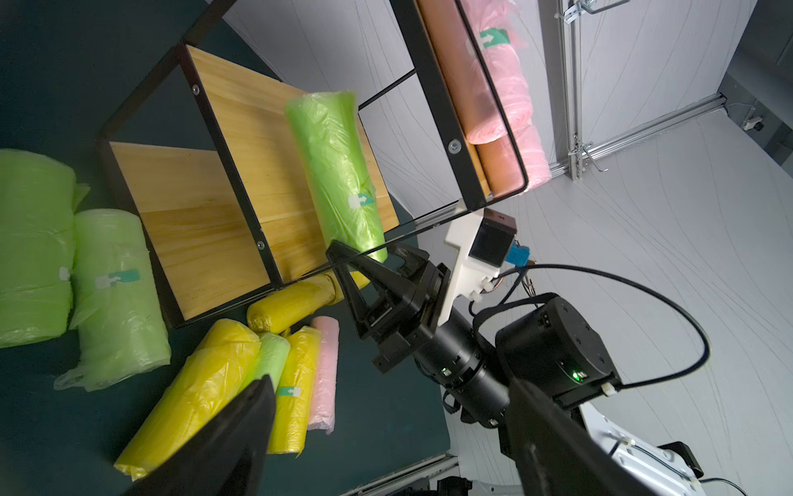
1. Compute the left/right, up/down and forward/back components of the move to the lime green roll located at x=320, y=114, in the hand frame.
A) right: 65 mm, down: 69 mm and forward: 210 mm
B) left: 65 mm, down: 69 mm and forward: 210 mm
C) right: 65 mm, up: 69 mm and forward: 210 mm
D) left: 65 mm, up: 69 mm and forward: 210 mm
D)
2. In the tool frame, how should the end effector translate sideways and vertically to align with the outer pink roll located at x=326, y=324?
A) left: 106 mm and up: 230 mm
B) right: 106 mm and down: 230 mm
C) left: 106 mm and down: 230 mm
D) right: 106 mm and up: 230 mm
C)
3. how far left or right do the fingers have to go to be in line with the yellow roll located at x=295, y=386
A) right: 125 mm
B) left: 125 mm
B)
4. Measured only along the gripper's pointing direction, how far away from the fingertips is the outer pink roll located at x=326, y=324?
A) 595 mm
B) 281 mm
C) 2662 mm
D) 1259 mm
B)
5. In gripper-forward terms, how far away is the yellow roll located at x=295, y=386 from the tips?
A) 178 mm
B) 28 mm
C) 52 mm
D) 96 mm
A)
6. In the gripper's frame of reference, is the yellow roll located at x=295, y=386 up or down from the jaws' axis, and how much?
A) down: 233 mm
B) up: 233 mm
A)
